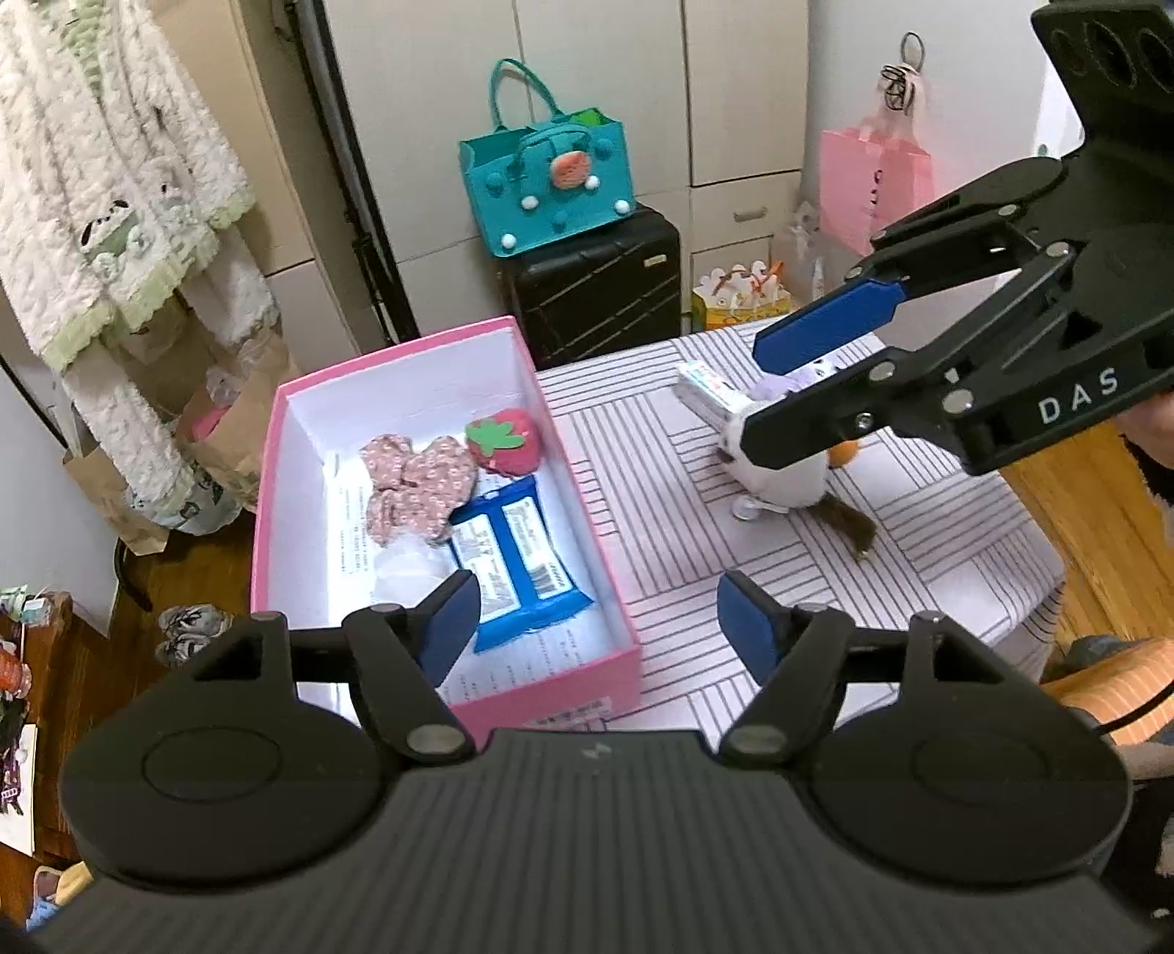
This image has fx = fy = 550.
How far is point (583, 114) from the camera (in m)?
0.939
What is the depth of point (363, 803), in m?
0.043
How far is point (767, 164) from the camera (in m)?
1.195
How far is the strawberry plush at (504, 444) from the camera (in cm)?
46.7
